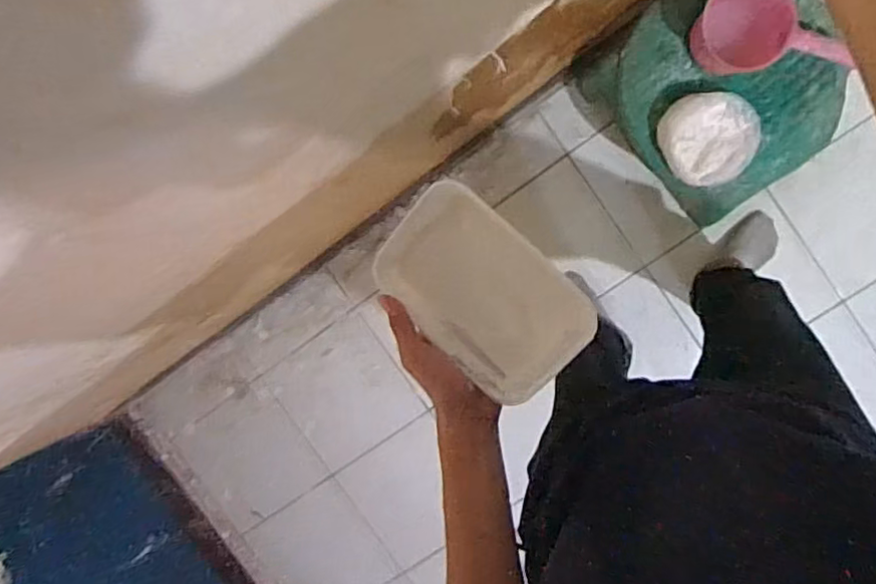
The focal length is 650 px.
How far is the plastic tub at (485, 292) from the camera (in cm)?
53.4
